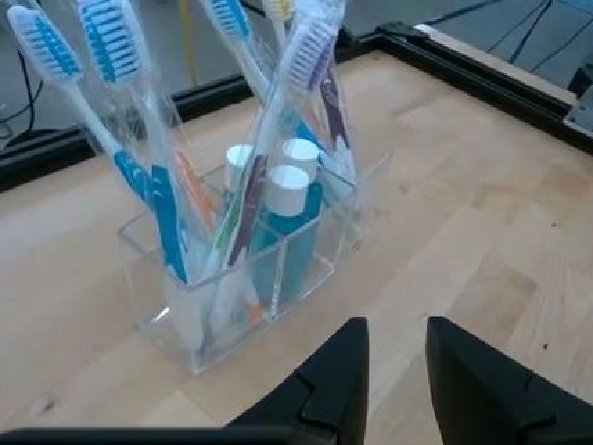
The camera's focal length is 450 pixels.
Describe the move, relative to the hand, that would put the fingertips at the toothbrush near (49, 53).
left: 0.131 m, then up: 0.070 m, then forward: 0.096 m
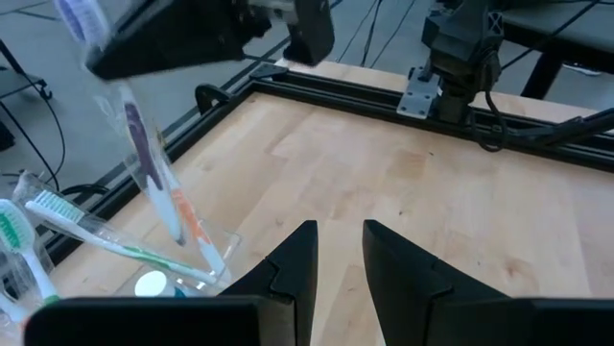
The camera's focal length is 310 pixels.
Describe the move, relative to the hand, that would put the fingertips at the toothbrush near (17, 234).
left: 0.178 m, then down: 0.037 m, then forward: 0.058 m
